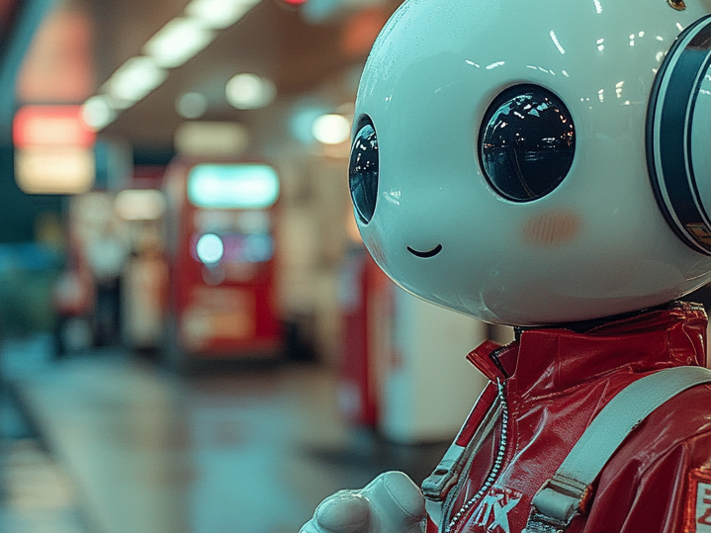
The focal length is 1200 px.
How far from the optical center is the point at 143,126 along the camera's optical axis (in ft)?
62.1

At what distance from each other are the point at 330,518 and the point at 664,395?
56cm

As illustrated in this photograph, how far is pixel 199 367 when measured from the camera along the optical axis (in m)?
12.9

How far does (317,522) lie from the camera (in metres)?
1.91

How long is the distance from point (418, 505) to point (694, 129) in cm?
80

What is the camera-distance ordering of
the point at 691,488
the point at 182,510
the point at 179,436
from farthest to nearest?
the point at 179,436
the point at 182,510
the point at 691,488

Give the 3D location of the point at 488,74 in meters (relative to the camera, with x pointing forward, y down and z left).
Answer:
(1.70, -0.27, -0.19)

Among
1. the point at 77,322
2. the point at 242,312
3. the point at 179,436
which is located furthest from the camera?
the point at 77,322

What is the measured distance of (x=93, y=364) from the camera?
1421 centimetres

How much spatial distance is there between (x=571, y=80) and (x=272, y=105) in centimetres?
1460

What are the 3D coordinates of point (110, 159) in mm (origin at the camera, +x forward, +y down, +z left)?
(21973, -1940, 4439)

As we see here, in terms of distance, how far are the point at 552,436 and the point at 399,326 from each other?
18.8ft

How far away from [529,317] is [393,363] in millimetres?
5793

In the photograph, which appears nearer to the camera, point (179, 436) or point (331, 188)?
point (179, 436)

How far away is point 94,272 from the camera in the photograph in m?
15.4

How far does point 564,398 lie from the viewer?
177cm

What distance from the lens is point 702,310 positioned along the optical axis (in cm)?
189

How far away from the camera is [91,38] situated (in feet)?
37.6

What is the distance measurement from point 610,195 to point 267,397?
933 cm

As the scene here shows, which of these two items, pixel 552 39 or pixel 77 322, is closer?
pixel 552 39

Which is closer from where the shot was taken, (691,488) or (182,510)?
(691,488)

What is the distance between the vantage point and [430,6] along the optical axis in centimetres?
183

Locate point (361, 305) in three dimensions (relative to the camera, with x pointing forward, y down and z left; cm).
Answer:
(840, 27, -4)
